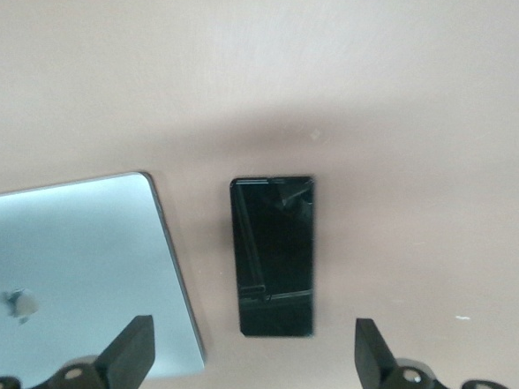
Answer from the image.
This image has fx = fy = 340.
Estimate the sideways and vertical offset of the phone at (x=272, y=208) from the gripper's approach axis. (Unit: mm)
Right: 4 mm and up: 38 mm
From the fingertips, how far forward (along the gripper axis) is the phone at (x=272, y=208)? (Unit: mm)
Around 136 mm
